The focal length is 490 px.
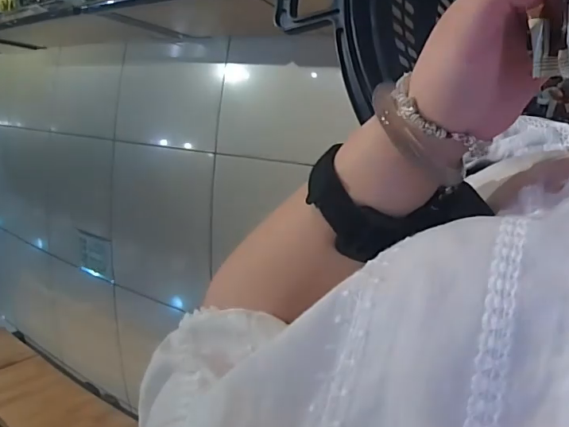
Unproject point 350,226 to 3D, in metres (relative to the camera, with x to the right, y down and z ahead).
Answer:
(0.035, 0.007, 0.260)

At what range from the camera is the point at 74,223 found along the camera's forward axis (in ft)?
8.036

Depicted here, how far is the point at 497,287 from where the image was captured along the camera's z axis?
15.9 cm

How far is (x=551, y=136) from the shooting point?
337 millimetres

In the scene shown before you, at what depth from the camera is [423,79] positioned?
8.13 inches

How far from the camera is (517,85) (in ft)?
0.711

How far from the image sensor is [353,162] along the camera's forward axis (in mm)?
250

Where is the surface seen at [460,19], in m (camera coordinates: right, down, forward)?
(0.068, -0.080, 0.179)

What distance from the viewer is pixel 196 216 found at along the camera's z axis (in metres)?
1.869

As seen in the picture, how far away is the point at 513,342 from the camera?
14.7 centimetres

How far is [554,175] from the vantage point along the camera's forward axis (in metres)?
0.246
